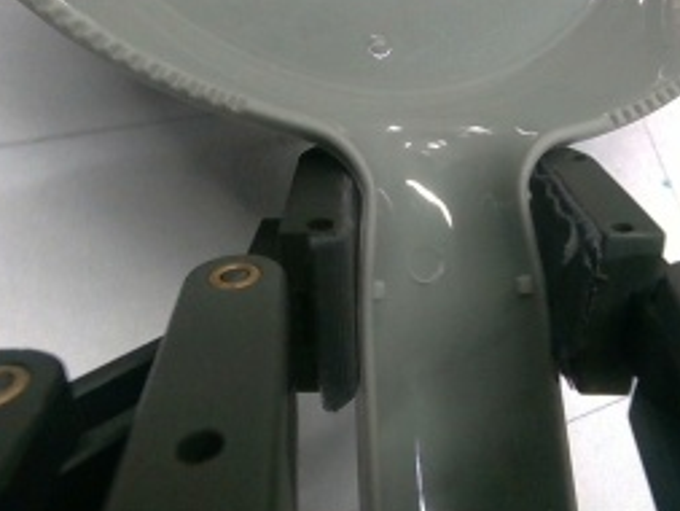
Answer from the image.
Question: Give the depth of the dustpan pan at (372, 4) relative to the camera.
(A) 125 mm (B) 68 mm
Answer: (A)

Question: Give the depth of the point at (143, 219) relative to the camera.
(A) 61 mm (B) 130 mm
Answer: (B)

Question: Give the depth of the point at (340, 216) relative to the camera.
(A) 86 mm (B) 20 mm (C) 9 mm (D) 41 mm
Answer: (A)

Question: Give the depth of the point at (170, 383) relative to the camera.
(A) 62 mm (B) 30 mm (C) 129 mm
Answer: (A)

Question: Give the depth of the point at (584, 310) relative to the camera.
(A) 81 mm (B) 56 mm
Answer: (A)

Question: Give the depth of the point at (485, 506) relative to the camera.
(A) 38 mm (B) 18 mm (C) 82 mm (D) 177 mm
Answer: (C)

